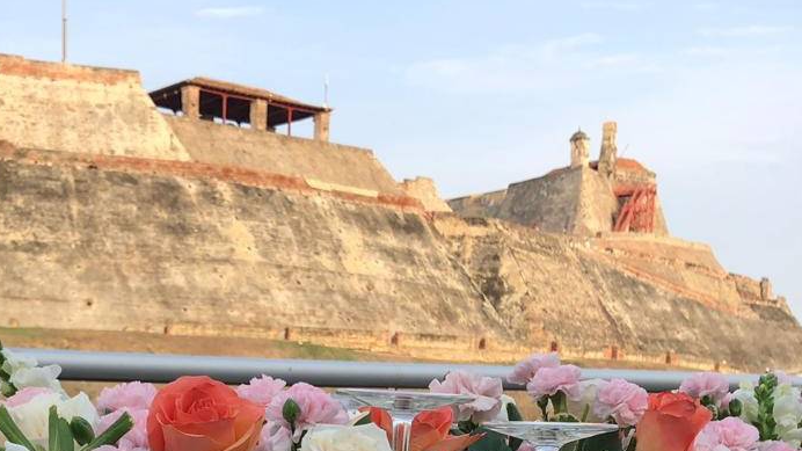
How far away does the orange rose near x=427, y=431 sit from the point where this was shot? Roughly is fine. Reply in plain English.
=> Its depth is about 98 cm.
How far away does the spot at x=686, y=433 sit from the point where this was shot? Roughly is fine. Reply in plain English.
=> Its depth is about 106 cm.
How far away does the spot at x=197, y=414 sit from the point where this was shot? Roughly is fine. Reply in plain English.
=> Its depth is about 83 cm.
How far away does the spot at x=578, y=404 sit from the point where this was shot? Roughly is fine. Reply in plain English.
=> Its depth is about 117 cm.
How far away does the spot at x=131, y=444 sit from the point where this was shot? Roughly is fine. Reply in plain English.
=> Its depth is about 85 cm.
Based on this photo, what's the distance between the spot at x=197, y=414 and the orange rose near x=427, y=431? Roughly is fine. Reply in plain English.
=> Looks like 21 cm.
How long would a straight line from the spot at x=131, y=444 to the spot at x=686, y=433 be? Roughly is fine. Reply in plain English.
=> approx 43 cm
